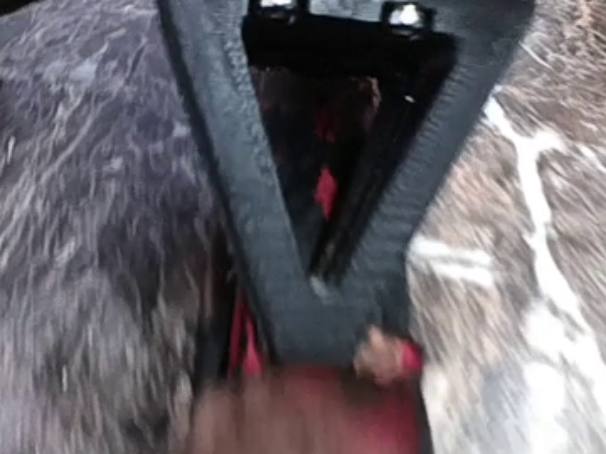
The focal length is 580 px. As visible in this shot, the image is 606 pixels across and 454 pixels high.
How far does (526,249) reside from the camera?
139 mm

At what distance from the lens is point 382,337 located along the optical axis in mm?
105

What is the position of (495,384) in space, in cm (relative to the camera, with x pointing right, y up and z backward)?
(4.2, -3.3, -11.7)

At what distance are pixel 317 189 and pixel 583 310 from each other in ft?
0.236

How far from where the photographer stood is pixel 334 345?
10.1cm

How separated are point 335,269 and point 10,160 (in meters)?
0.114

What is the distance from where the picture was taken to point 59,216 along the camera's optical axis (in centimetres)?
14.6

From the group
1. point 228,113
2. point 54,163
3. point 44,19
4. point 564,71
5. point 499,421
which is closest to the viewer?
point 228,113

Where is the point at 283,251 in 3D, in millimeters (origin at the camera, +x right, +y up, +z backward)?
(-3, -4, -96)

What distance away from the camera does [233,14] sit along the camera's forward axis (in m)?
0.084

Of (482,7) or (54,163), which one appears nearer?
(482,7)

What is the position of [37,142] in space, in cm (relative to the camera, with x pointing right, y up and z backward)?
(-8.1, 2.7, -16.5)

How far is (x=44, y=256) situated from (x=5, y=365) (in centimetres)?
3.1

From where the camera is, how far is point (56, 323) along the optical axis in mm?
126

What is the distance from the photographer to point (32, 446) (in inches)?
4.22

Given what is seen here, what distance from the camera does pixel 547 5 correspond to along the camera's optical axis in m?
0.215

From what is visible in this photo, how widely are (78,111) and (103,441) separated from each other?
0.107m

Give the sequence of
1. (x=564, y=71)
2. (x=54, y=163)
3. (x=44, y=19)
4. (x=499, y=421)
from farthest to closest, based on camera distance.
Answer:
(x=44, y=19) > (x=564, y=71) > (x=54, y=163) > (x=499, y=421)

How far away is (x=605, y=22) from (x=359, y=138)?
0.161 m

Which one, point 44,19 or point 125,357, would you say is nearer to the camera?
point 125,357

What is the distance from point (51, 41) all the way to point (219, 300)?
136 mm

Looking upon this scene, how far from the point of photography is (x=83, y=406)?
0.373ft

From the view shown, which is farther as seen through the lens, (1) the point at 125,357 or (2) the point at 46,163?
(2) the point at 46,163
